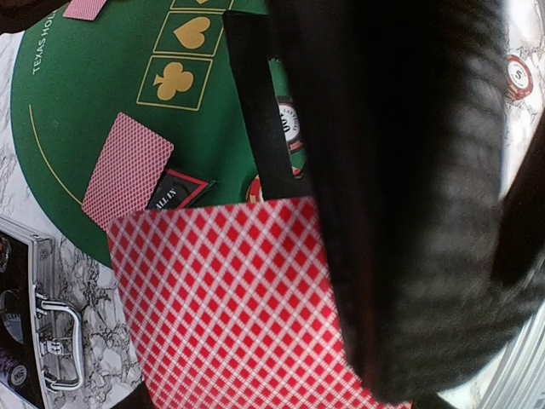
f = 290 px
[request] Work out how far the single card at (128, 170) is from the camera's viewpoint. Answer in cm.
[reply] Looks like 19.0 cm.
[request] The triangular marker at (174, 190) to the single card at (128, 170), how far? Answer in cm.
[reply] Best guess: 4.2 cm.
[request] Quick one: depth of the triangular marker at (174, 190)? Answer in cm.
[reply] 18.9 cm.
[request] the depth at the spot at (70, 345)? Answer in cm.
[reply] The depth is 21.2 cm.
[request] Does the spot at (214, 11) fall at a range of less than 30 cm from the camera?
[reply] Yes
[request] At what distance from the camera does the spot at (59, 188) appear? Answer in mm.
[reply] I'd estimate 205 mm.
